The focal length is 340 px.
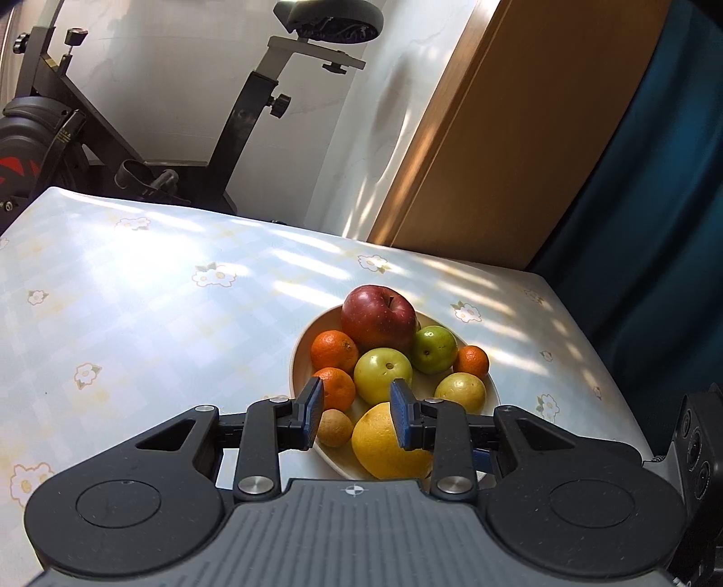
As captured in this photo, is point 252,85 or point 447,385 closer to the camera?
point 447,385

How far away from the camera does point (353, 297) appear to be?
0.28m

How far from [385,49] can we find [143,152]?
76.3cm

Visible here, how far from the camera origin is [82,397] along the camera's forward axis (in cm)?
18.4

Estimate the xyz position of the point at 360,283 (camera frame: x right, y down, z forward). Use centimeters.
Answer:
(0.6, -2.5, 39.6)

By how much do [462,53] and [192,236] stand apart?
418 mm

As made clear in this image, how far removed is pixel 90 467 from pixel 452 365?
0.990 feet

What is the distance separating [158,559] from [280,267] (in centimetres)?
34.4

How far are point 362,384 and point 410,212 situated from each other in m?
0.31

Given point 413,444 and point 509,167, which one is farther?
point 509,167

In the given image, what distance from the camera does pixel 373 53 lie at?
0.68 meters

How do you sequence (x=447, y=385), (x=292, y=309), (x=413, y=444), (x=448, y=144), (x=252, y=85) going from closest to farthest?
(x=413, y=444) < (x=447, y=385) < (x=292, y=309) < (x=448, y=144) < (x=252, y=85)

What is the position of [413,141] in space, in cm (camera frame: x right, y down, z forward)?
(8.5, -24.3, 45.2)

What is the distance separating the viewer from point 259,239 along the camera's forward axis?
390 millimetres

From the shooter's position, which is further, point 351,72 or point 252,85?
point 351,72

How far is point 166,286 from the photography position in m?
0.29

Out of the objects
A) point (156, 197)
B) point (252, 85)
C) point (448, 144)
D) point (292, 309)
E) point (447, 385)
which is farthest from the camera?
point (252, 85)

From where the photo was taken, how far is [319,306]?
344 mm

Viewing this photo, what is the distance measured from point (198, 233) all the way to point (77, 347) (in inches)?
7.87

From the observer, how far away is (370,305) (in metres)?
0.28

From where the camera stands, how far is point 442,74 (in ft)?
1.27

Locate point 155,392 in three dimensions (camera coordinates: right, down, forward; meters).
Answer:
(-0.151, 0.066, 0.216)

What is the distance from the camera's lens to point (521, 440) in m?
0.07
